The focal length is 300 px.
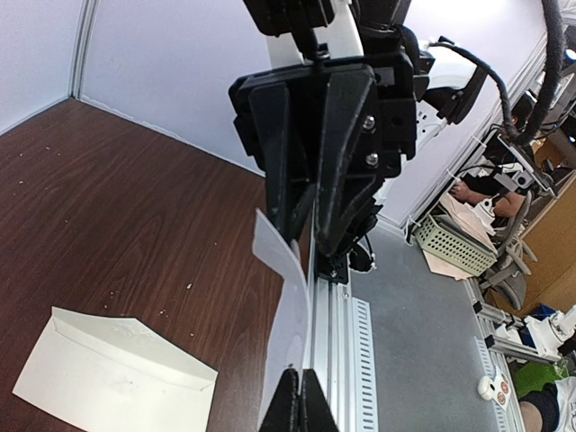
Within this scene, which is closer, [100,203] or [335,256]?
[100,203]

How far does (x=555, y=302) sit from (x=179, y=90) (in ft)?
9.355

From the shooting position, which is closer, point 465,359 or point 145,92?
point 465,359

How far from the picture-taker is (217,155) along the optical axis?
2.432 feet

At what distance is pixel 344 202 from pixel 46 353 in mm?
359

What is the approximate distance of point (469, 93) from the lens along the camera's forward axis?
38.2cm

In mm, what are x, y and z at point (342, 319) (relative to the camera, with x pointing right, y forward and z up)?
(79, 492, -158)

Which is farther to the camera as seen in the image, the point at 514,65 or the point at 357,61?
the point at 514,65

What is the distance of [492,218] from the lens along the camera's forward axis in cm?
117.1

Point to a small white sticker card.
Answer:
(286, 306)

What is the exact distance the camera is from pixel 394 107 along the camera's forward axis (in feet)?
0.503

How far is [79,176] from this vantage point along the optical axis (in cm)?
44.5

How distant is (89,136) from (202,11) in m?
0.367

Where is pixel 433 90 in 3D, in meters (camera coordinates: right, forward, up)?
(0.222, 0.422, 0.217)

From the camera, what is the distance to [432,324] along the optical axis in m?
0.585

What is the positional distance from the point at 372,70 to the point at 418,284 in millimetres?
634

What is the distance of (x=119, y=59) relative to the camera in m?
0.601

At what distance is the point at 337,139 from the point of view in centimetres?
11.3
